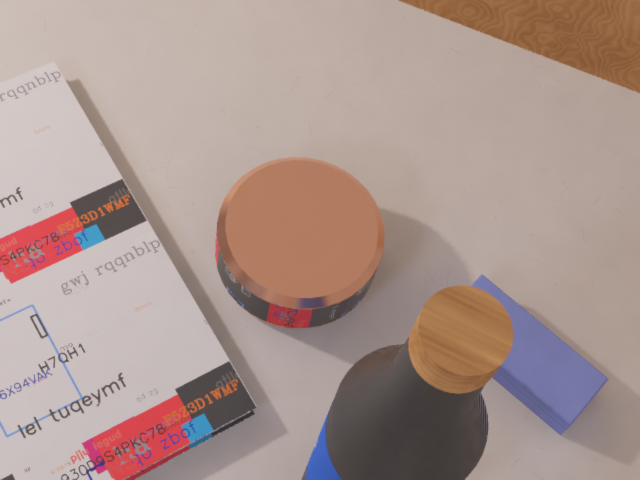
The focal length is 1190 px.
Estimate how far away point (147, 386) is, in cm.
57.5
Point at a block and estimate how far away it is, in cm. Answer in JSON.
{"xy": [543, 367], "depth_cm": 59.5}
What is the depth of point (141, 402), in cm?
57.2
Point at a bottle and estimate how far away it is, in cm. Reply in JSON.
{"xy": [418, 397], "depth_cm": 39.1}
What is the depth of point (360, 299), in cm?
61.1
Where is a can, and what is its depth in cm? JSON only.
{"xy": [298, 242], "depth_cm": 59.2}
